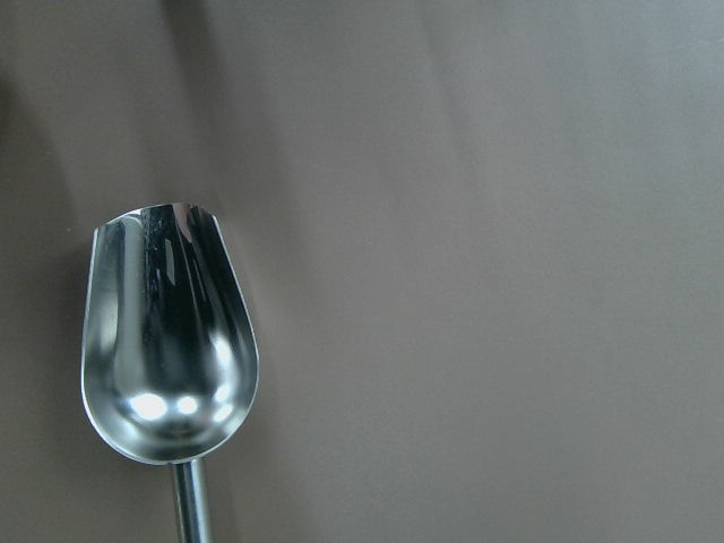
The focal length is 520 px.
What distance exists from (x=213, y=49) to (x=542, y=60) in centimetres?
20.8

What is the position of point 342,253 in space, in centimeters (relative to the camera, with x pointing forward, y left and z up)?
(33.5, 1.4, 1.0)

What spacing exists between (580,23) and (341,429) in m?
0.305

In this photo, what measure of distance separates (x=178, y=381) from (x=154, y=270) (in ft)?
0.222

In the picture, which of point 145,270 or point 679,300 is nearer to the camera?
point 145,270

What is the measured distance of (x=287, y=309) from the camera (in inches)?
13.20

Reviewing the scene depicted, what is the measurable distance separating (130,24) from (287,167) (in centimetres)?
12.8

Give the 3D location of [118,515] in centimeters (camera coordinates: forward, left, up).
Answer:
(33.6, 15.8, -15.8)

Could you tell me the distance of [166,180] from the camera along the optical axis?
0.326 meters

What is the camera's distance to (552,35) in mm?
335

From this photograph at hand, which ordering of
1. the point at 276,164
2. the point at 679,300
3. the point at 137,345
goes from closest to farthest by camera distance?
1. the point at 137,345
2. the point at 276,164
3. the point at 679,300

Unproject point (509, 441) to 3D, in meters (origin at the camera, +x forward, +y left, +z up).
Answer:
(0.349, -0.098, -0.115)

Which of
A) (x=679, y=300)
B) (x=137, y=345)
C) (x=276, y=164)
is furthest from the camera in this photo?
(x=679, y=300)

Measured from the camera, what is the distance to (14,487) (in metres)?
0.330

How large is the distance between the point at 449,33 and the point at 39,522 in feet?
1.335

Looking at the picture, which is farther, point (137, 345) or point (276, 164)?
point (276, 164)

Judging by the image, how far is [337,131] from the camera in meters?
0.330

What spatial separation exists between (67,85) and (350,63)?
174mm

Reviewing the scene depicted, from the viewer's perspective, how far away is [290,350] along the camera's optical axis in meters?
0.337

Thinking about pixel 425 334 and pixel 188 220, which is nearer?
pixel 188 220

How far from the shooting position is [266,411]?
338mm

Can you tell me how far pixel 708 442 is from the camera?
1.176ft

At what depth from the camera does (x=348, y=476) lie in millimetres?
344
